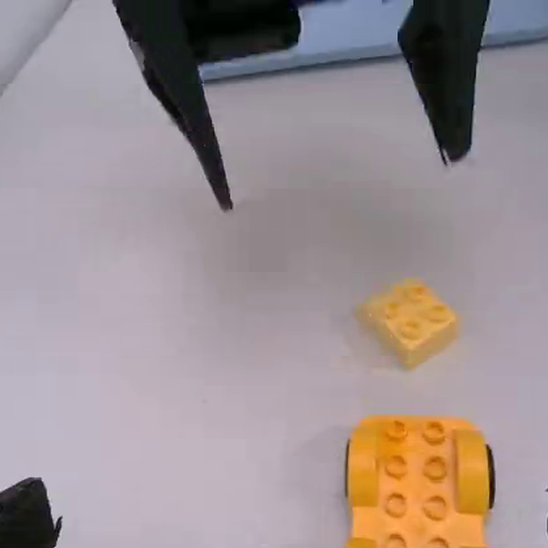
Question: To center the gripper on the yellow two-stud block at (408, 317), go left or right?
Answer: right

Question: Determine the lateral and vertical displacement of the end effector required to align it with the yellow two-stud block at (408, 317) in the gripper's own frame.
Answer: 0.056 m right / 0.043 m down

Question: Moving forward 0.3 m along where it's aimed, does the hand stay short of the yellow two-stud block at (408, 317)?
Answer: no

